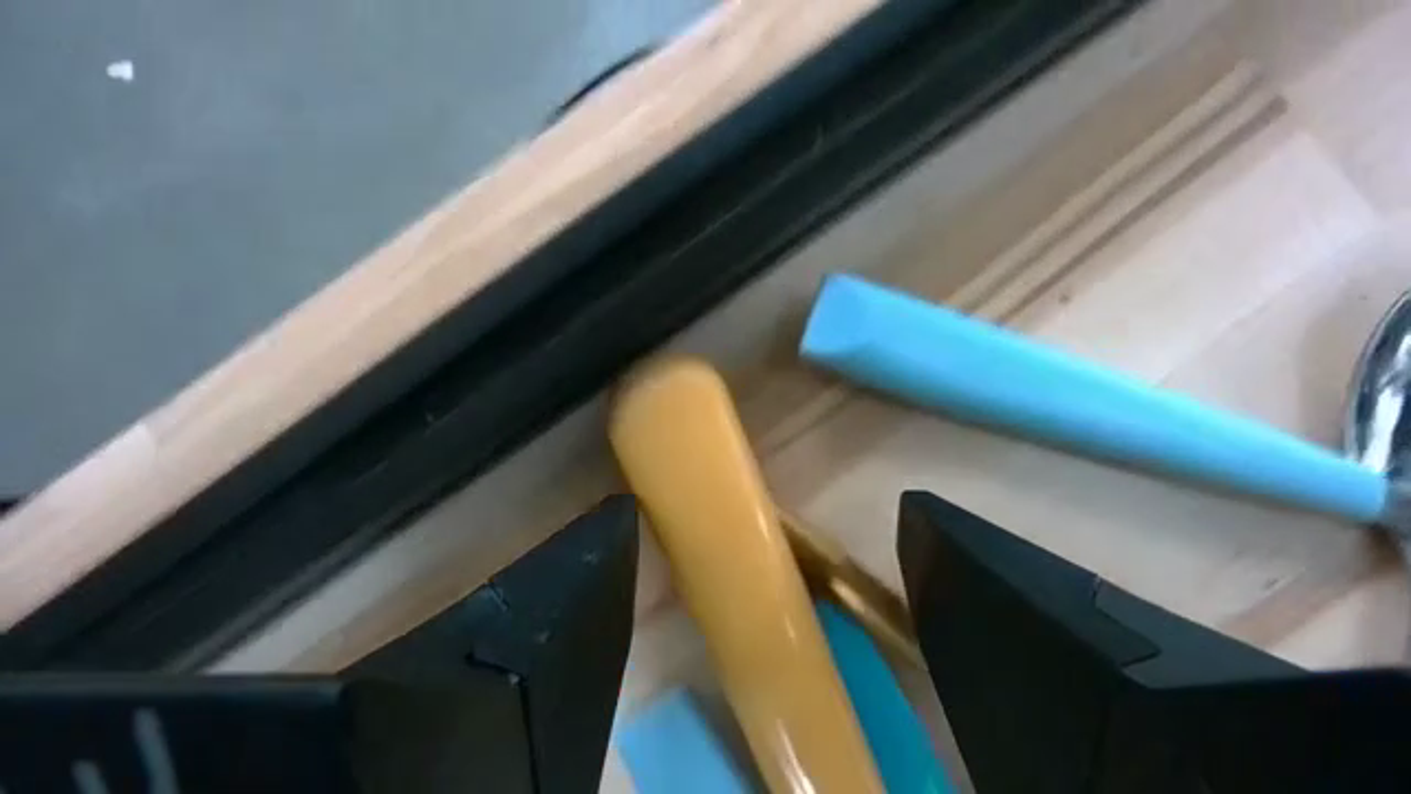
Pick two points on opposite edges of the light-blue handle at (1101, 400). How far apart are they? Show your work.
Real size ≈ 1.4 cm
Edge pixels: (1083, 456), (1112, 368)
Size in pixels = √((1112 - 1083)² + (456 - 368)²) = 93 px
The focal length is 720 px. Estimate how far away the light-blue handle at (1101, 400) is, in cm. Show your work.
Depth = focal length × real size / size in pixels = 720 × 1.4 / 93 = 10.8 cm
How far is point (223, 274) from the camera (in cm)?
105.9
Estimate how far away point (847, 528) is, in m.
0.12
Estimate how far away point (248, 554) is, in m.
0.11
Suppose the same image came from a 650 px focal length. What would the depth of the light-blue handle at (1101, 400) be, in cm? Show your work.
Depth = focal length × real size / size in pixels = 650 × 1.4 / 93 = 9.8 cm
